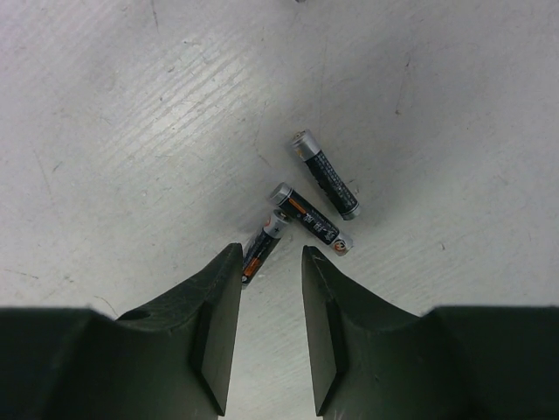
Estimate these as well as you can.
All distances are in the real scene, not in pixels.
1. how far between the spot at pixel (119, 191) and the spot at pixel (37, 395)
14 cm.
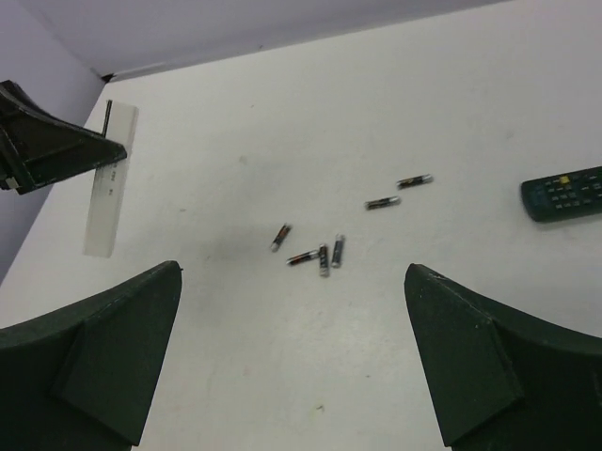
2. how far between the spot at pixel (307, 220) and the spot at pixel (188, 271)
19 cm.
